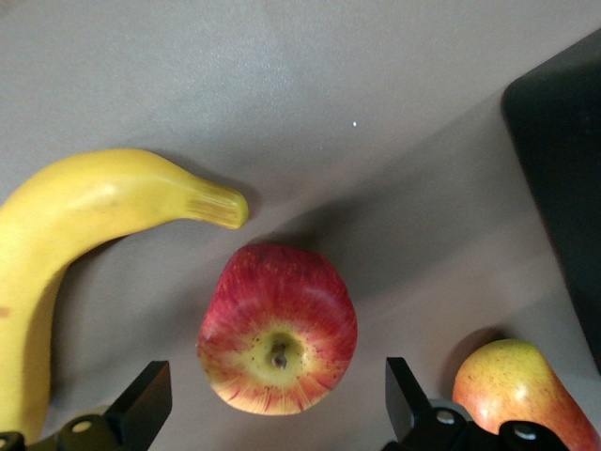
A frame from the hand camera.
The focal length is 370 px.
1. How far off is the apple at (278, 333) from whoever took this picture?
A. 40 millimeters B. 75 millimeters C. 257 millimeters D. 139 millimeters
D.
2. Could you tell me the side and height adjustment to line the gripper up with the banana?
A. right 73 millimeters, then up 76 millimeters B. left 73 millimeters, then down 76 millimeters C. right 73 millimeters, then down 76 millimeters D. left 73 millimeters, then up 76 millimeters
D.
3. To aim straight at the apple at (278, 333), how far up or down in the gripper's own frame should the gripper travel?
A. up 25 millimeters B. down 25 millimeters
A.
